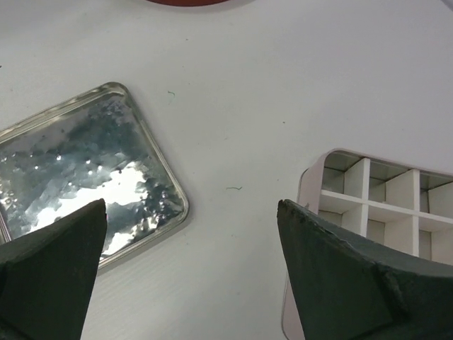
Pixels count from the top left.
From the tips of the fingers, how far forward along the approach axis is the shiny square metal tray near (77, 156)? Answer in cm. 14.4 centimeters
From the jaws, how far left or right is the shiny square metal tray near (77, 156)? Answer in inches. 5.0 inches to the left
